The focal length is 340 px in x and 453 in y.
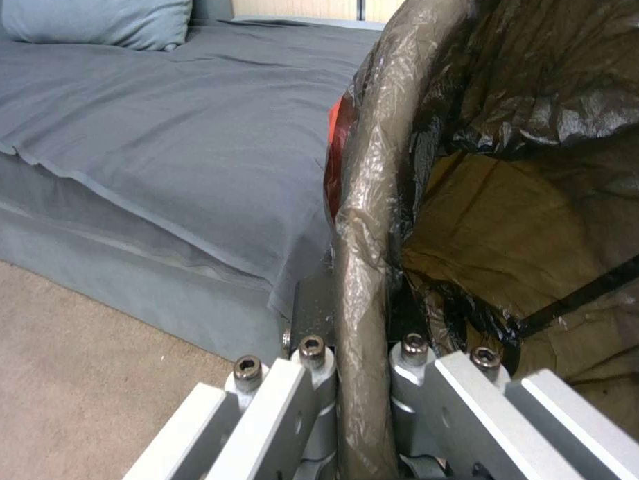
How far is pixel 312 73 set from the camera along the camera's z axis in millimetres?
667

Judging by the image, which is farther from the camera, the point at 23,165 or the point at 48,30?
the point at 48,30

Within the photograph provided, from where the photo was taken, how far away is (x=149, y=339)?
646 millimetres

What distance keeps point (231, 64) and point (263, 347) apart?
47.3 cm

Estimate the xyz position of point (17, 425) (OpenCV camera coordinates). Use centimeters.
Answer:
(-49.2, 22.6, 54.6)

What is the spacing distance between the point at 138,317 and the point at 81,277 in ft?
0.448

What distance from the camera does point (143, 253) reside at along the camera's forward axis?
50.1 cm

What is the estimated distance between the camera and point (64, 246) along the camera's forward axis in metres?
0.645

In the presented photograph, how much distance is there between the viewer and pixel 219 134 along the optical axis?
0.507m

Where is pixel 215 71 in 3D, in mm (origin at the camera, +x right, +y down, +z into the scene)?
(-217, -264, 708)

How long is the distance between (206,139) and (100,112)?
228 mm

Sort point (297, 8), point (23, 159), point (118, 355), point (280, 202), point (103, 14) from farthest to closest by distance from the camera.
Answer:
1. point (297, 8)
2. point (103, 14)
3. point (118, 355)
4. point (23, 159)
5. point (280, 202)

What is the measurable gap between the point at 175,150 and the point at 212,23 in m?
0.642

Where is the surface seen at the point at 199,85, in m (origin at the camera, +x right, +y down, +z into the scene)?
(-0.230, -0.222, 0.650)

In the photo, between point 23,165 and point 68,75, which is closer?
point 23,165

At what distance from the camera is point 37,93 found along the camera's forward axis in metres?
0.651

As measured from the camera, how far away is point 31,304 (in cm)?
71.4

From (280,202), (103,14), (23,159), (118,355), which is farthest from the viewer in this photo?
(103,14)

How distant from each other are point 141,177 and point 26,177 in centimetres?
24.0

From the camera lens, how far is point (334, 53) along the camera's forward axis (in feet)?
2.488

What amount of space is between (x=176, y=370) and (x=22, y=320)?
36.7 centimetres

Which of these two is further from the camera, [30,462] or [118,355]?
[118,355]

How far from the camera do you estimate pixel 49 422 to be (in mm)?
546
